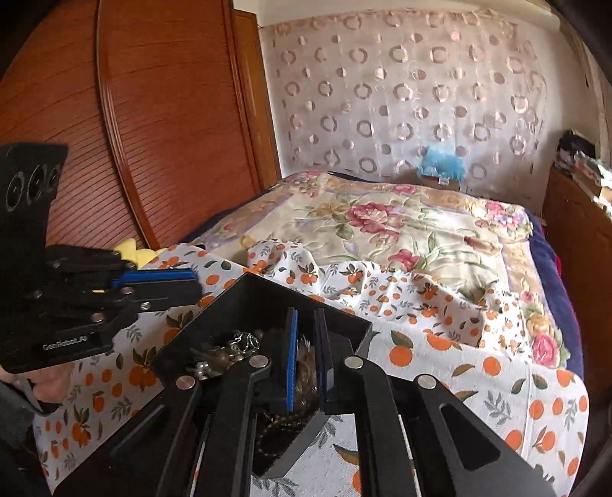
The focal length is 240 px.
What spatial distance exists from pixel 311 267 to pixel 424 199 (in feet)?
2.52

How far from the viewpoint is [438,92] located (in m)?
1.20

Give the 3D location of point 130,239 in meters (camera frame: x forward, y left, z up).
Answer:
(0.591, 0.547, 0.057)

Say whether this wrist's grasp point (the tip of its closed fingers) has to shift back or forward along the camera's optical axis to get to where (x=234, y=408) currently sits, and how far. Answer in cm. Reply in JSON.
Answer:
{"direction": "back", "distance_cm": 7.3}

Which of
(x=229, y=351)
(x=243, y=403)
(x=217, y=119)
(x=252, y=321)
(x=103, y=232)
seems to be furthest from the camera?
(x=217, y=119)

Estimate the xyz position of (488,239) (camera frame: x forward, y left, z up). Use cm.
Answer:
(73.4, -73.6, 7.5)

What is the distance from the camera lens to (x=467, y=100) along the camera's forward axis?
43.72 inches

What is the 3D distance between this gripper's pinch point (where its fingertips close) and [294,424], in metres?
0.09

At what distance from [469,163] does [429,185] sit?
1.451 ft

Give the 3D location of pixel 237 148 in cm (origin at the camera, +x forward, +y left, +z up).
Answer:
(111.9, 35.4, 57.8)

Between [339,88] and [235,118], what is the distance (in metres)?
1.04

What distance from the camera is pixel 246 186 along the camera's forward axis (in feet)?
4.11

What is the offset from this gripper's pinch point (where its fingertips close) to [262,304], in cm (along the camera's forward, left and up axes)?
(8.7, 4.1, -0.7)

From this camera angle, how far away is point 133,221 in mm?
753

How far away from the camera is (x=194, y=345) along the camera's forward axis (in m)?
0.18

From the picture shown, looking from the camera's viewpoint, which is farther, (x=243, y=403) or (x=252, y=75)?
(x=252, y=75)

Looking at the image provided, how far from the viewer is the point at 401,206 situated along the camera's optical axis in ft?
3.33

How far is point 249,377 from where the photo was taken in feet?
0.23

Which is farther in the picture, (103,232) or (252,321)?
(103,232)

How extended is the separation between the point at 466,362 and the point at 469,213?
39.84 inches

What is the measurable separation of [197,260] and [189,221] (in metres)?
0.74

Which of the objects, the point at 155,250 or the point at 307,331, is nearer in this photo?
the point at 307,331

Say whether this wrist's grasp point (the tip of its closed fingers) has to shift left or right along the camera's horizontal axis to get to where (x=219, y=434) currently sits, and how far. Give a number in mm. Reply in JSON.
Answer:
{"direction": "left", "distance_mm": 23}

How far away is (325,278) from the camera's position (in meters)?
0.65

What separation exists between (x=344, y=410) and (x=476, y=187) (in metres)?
1.99

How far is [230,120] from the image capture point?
40.07 inches

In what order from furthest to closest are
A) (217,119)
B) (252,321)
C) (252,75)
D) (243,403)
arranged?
(252,75)
(217,119)
(252,321)
(243,403)
